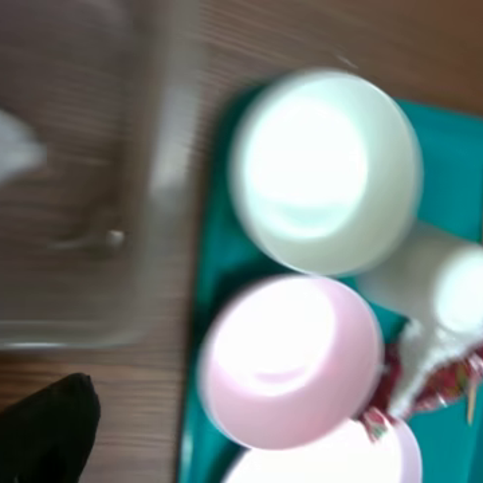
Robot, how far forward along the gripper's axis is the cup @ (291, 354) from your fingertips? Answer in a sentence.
Moving straight along its axis, the tool tip reaches the level of the cup @ (291, 354) after 0.181 m.
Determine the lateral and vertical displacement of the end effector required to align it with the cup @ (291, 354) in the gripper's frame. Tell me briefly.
You'd move 0.011 m to the left and 0.143 m down.
